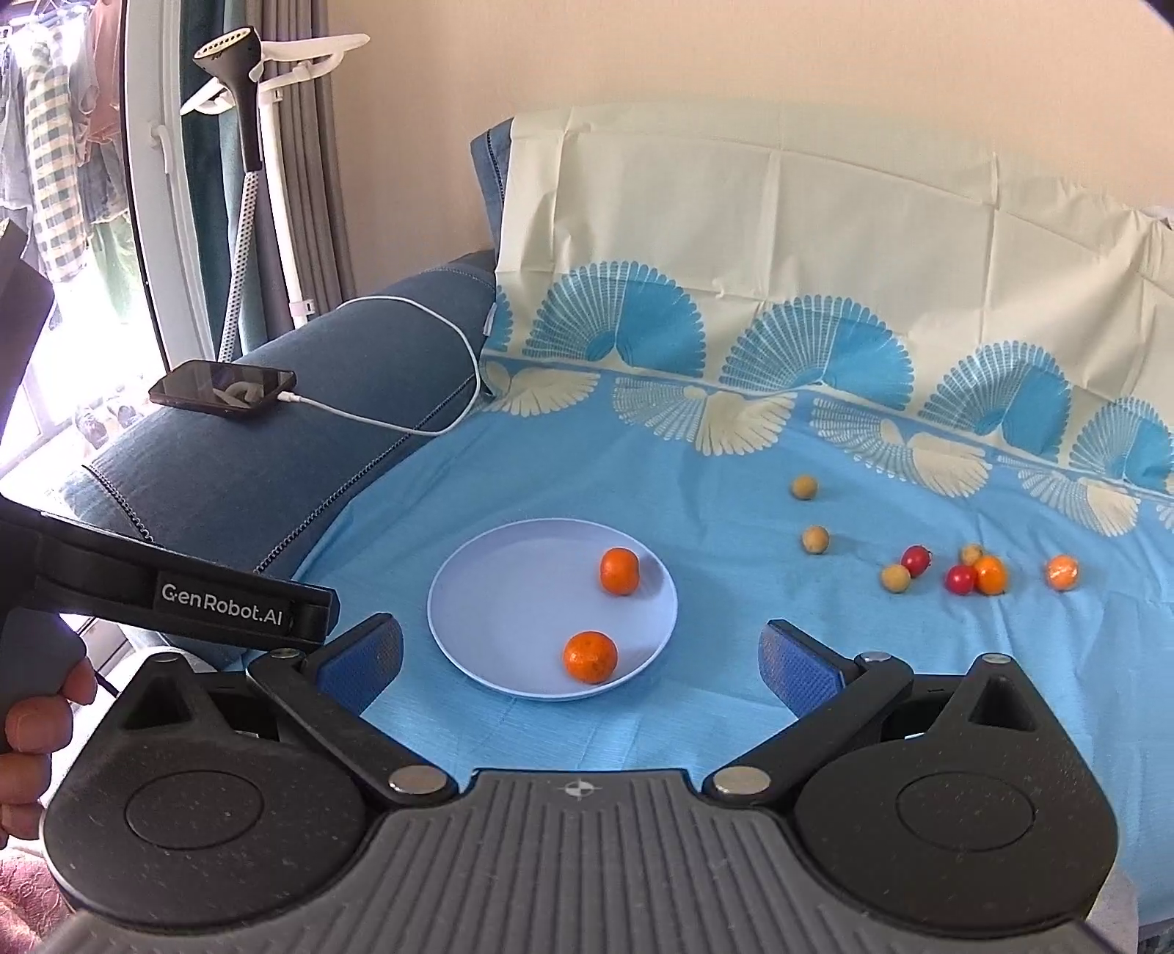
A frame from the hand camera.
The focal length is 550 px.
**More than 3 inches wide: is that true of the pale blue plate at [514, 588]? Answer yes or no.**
yes

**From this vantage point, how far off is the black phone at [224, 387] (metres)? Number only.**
0.434

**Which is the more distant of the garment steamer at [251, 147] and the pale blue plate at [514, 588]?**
garment steamer

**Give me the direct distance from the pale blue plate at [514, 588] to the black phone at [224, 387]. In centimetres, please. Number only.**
33.4

